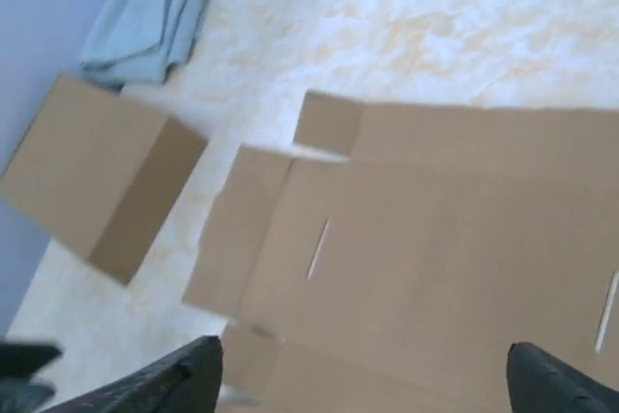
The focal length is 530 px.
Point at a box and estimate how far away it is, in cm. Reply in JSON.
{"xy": [102, 163], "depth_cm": 59.3}
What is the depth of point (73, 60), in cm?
73.3
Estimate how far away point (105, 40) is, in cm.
72.4
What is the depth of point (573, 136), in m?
0.415
